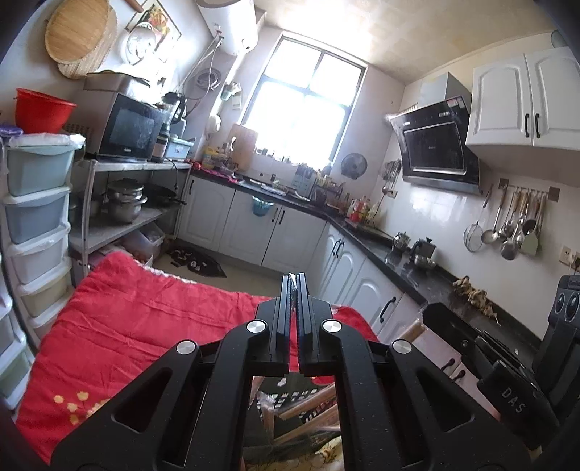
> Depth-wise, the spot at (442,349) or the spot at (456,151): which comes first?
The spot at (442,349).
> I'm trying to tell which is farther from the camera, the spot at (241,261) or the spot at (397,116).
The spot at (241,261).
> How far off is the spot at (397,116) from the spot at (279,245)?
1.52 meters.
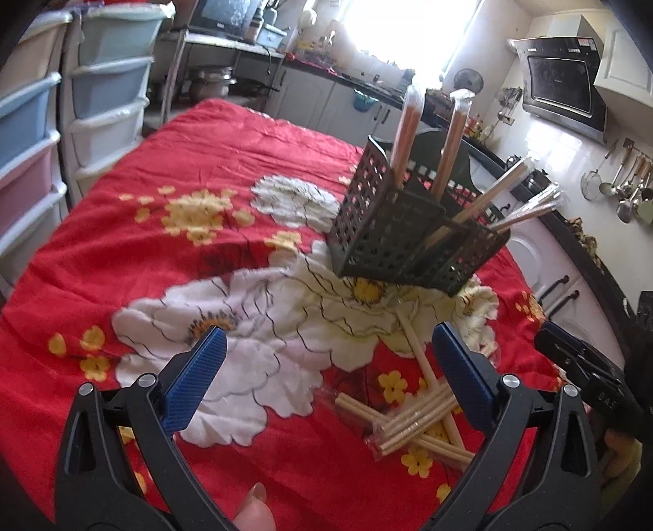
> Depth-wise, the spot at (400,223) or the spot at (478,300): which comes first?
The spot at (400,223).
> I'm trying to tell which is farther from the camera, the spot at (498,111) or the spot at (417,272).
The spot at (498,111).
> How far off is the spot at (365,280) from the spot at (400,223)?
0.07 meters.
